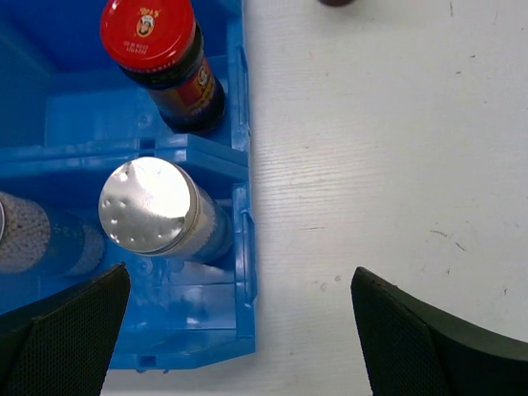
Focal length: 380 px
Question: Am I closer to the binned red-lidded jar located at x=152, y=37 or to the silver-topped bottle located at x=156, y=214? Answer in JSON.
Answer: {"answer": "silver-topped bottle"}

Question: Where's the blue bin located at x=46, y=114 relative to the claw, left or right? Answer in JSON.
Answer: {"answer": "left"}

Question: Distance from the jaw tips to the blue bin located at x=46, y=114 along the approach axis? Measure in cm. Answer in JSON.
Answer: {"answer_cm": 26.9}

